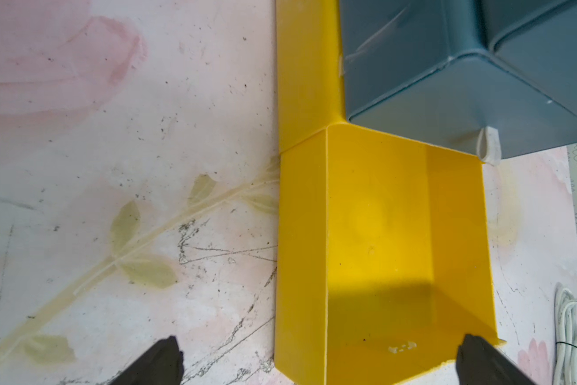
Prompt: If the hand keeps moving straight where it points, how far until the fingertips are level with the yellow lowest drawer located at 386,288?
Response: Still 136 mm.

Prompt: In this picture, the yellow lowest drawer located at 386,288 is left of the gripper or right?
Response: Should be right.

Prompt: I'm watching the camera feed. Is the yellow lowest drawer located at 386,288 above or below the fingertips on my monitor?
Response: In the image, the yellow lowest drawer located at 386,288 is above the fingertips.

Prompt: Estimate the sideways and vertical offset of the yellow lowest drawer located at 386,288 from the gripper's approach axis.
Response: It's 59 mm right and 108 mm down in the gripper's frame.

